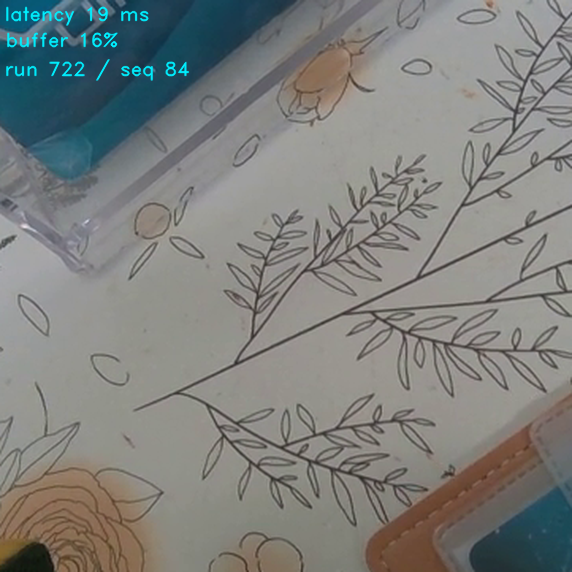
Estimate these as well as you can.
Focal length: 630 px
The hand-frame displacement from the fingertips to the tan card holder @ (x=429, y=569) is 1.4 cm to the right, 1.2 cm down and 1.2 cm forward.
